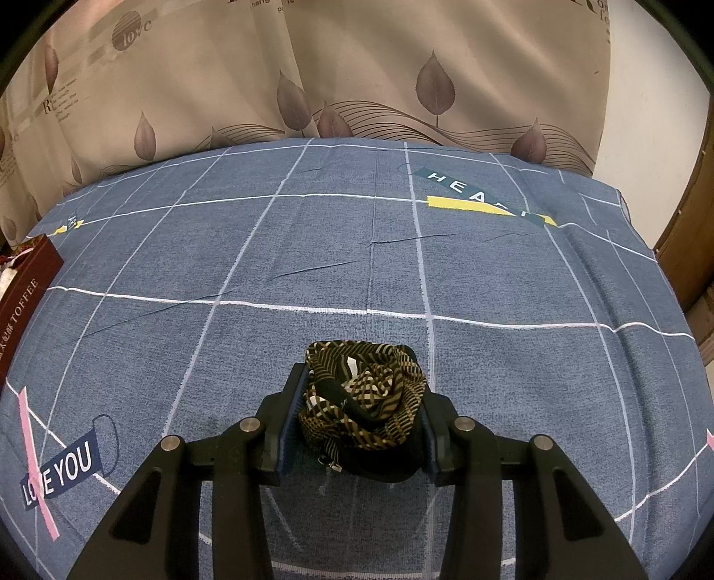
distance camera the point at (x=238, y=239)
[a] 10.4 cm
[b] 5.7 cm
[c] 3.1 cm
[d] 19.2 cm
[d] 19.2 cm
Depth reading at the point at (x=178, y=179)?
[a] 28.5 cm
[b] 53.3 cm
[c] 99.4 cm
[a] 28.5 cm
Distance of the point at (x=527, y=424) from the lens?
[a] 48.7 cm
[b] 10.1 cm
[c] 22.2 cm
[b] 10.1 cm
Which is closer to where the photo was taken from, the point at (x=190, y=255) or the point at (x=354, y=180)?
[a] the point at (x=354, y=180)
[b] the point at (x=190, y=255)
[b] the point at (x=190, y=255)
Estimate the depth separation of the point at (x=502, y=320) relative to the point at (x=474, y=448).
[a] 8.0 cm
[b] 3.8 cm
[a] 8.0 cm
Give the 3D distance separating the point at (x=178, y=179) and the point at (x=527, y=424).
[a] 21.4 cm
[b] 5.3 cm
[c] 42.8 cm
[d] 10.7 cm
[c] 42.8 cm
